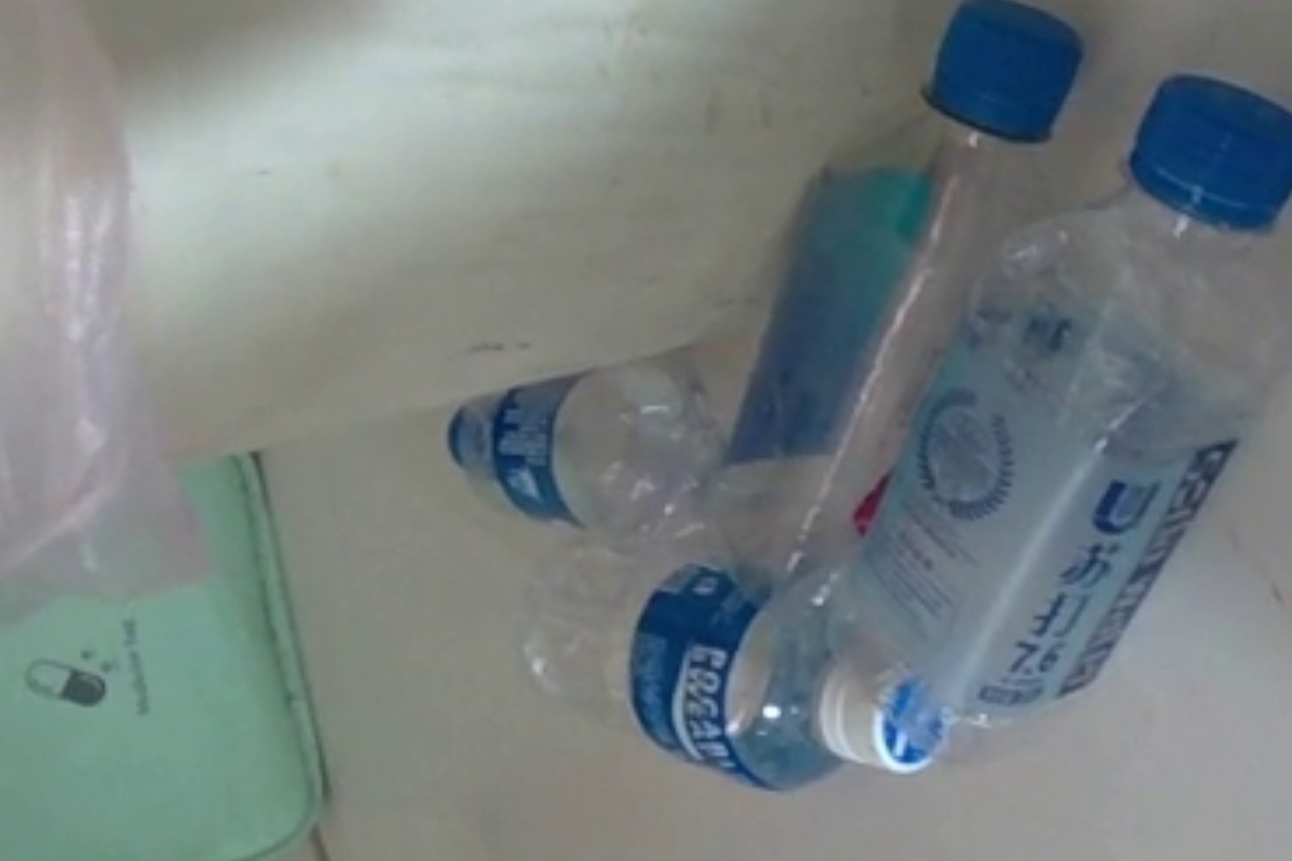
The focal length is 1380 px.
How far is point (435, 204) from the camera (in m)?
0.265
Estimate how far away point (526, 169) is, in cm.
27.5
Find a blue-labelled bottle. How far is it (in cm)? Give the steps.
Pixel: (1101, 383)
Edge pixels: (939, 704), (1245, 93)
Span in pixels = √((1245 - 939)² + (704 - 93)²) = 683 px
Actual span ≈ 14.7 cm
Distance from the camera = focal length · actual span / span in pixels = 1380 · 14.7 / 683 = 29.7 cm
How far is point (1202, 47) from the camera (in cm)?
29.9
